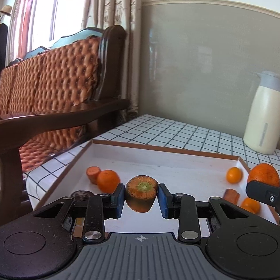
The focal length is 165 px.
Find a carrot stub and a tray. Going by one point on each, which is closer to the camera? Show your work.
Carrot stub: at (141, 195), depth ≈ 13.3 cm
Tray: at (164, 149), depth ≈ 33.7 cm
Depths: 13.3 < 33.7
Answer: carrot stub
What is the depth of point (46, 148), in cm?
70.5
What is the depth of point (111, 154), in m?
0.348
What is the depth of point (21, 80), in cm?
88.3
